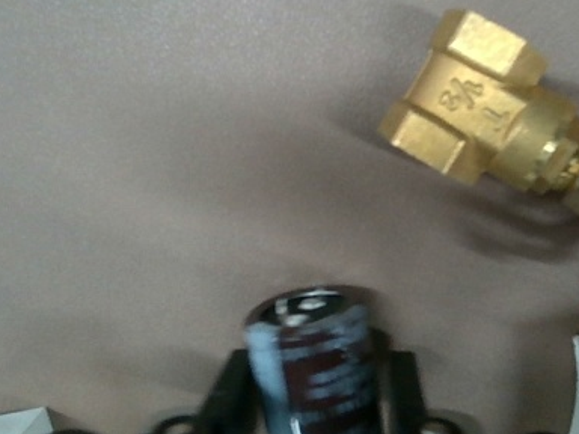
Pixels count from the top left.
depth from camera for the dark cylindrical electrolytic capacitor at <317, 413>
About 5.4 inches

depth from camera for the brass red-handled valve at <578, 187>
About 4.7 inches

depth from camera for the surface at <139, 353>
About 6.8 inches

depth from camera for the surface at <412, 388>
About 5.5 inches

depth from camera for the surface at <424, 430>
About 4.7 inches

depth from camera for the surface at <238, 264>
About 6.4 inches

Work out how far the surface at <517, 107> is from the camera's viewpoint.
About 4.8 inches

